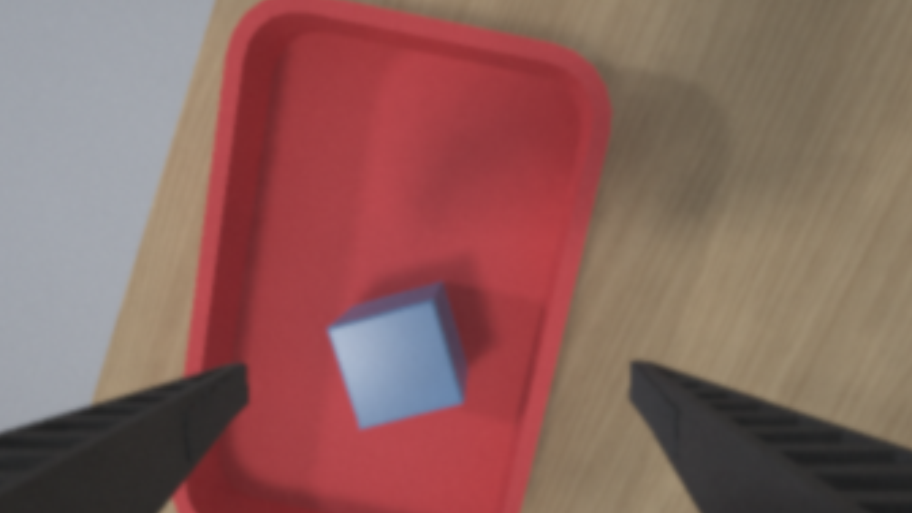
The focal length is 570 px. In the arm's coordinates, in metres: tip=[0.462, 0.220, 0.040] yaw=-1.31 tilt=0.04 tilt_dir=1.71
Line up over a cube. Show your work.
Cube: pixel (400, 356)
Going straight down, the gripper lands at: (461, 299)
Gap right in the picture ≈ -0.019 m
Gap up in the picture ≈ -0.014 m
Picture right, in the arm's axes = (cos(yaw), sin(yaw)) = (cos(-1.31), sin(-1.31)) = (0.258, -0.966)
Picture up, in the arm's axes = (-sin(yaw), cos(yaw)) = (0.966, 0.258)
Move = gap right × picture right + gap up × picture up = -0.019 × (0.258, -0.966) + (-0.014) × (0.966, 0.258) = (-0.018, 0.015) m
Goal = tip + move = (0.462, 0.220) + (-0.018, 0.015) = (0.444, 0.235) m
Distance to move = √((-0.018)² + 0.015²) = 0.023 m
Already lined up (within 0.02 m)? 0.023 ≥ 0.02, so no
